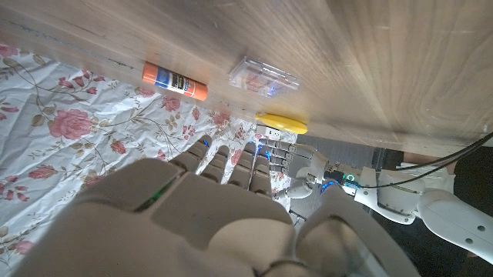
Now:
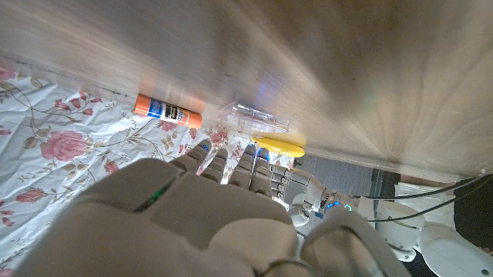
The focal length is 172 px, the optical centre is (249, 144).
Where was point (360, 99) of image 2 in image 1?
[374, 28]
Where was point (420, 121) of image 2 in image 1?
[431, 55]
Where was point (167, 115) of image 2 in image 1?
[174, 85]
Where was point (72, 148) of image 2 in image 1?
[79, 127]
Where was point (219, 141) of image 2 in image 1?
[221, 123]
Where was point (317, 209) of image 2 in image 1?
[321, 181]
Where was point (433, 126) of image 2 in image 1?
[443, 61]
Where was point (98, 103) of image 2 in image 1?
[102, 82]
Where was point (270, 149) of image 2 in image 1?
[274, 125]
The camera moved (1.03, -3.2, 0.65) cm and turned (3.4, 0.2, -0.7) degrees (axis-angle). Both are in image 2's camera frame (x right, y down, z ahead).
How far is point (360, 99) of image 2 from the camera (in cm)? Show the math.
Match in image 1: (374, 28)
Lens distortion: small, but non-square pixels can throw off triangulation
Estimated depth ≈ 9.8 cm
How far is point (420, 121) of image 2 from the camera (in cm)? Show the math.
Match in image 1: (431, 55)
Lens distortion: small, but non-square pixels can throw off triangulation
Estimated depth ≈ 10.8 cm
